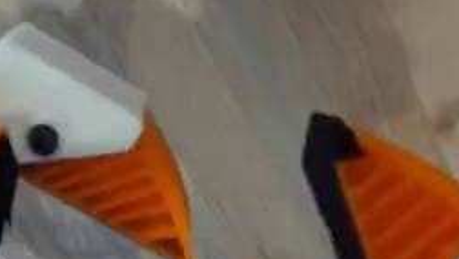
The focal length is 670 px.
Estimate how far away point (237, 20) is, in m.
0.372
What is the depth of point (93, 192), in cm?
23.0
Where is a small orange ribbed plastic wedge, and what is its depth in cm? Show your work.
Pixel: (122, 188)
Edge pixels: (104, 222), (157, 126)
Apparent span = √((157 − 104)² + (222 − 126)²) = 110 px
Actual span ≈ 3.8 cm
Distance from the camera = focal length × actual span / apparent span = 670 × 3.8 / 110 = 23.1 cm
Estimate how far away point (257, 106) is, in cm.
38.6
